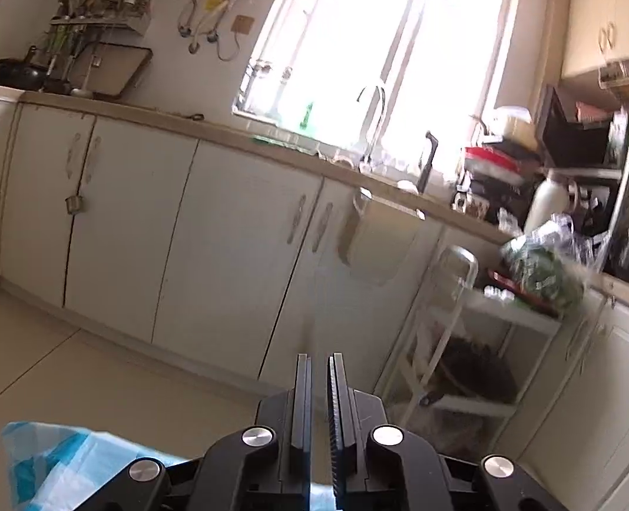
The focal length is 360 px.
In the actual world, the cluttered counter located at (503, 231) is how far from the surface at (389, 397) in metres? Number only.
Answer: 0.618
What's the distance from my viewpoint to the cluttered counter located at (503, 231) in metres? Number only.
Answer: 1.008
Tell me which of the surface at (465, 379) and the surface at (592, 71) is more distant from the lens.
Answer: surface at (592, 71)
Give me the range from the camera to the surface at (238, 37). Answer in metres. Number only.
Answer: 1.355
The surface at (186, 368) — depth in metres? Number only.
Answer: 1.097
